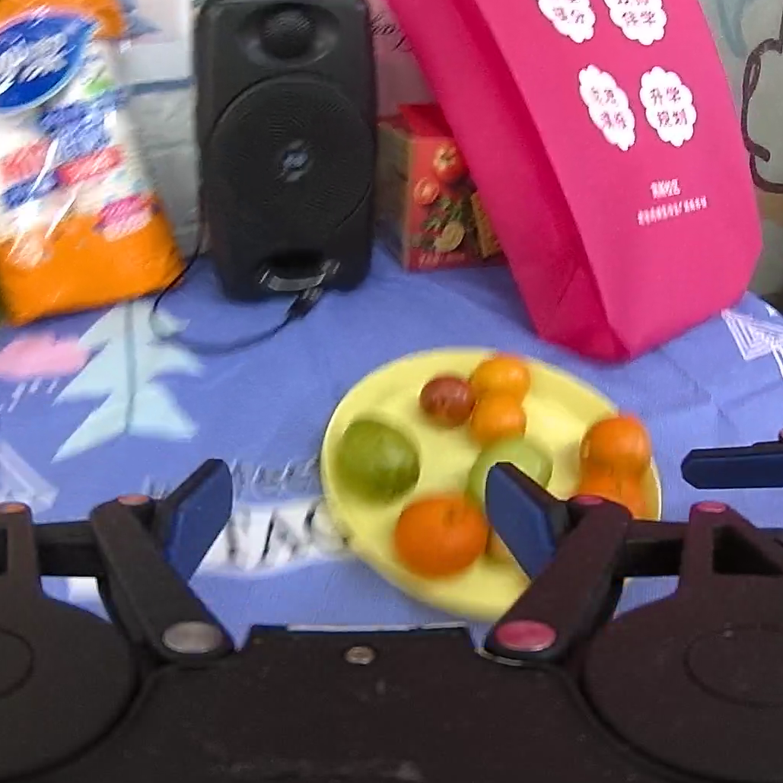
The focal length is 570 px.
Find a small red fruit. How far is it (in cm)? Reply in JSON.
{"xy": [444, 399], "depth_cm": 31.2}
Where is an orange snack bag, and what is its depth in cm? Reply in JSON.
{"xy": [61, 135], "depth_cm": 34.9}
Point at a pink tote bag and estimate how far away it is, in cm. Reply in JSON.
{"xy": [564, 106], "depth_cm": 36.0}
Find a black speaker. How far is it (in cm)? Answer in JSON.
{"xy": [286, 135], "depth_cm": 36.3}
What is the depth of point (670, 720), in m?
0.040
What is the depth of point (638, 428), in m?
0.276
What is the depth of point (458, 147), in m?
0.418
